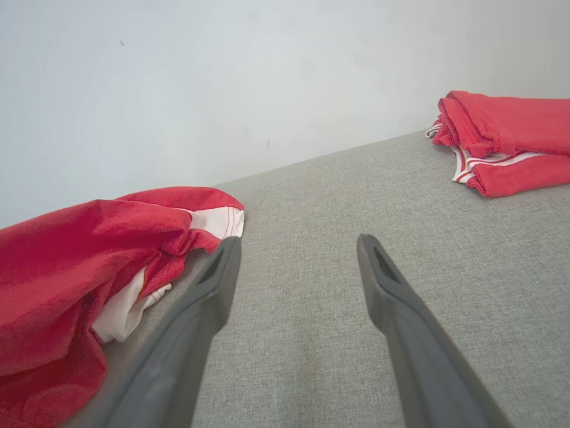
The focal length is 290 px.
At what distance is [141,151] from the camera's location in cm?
64.5

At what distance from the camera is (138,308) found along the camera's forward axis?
23.6 cm

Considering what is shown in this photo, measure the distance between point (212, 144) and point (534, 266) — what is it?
577 mm

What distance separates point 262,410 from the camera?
153mm

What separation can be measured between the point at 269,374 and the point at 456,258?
146 millimetres

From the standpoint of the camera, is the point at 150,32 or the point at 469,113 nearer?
the point at 469,113

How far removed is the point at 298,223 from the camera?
0.280 m

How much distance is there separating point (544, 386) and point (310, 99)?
53.8 cm

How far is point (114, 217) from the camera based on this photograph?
0.773 feet

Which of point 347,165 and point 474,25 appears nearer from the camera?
point 347,165

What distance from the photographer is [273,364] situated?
0.562ft

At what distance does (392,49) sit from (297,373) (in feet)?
1.770

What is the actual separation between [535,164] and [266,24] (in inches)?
18.33

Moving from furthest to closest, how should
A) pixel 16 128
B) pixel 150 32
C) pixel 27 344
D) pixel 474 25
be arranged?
pixel 16 128
pixel 150 32
pixel 474 25
pixel 27 344

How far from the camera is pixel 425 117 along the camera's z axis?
1.795ft

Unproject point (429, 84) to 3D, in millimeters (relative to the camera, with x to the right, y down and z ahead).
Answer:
(264, -237, 520)

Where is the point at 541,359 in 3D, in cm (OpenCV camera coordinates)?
(12.8, 7.2, 12.4)

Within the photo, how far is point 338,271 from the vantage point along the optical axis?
21.2cm

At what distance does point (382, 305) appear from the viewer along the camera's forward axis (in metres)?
0.080

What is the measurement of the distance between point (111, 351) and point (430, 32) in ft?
2.029

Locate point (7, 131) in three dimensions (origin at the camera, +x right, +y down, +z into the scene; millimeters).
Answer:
(-596, -178, 657)

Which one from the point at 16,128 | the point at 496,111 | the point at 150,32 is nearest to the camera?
the point at 496,111

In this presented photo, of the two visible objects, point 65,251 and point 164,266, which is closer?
point 65,251
